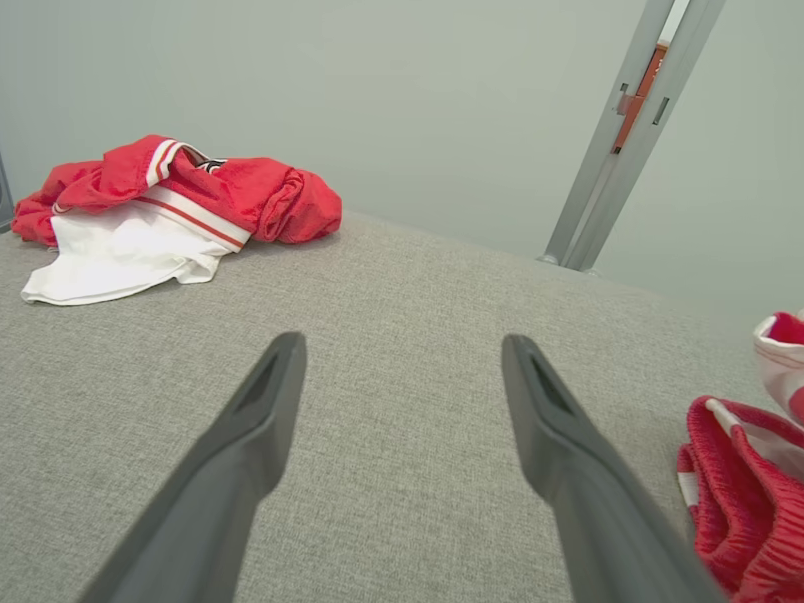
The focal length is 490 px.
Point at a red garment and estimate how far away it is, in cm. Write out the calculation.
Pixel: (235, 197)
Edges: (41, 188), (339, 198)
Apparent size = √((339 - 41)² + (198 - 188)²) = 298 px
Real size ≈ 21.9 cm
Distance = focal length · real size / apparent size = 490 · 21.9 / 298 = 36.0 cm
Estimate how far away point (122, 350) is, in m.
0.27
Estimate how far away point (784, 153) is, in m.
0.63
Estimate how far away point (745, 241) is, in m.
0.70
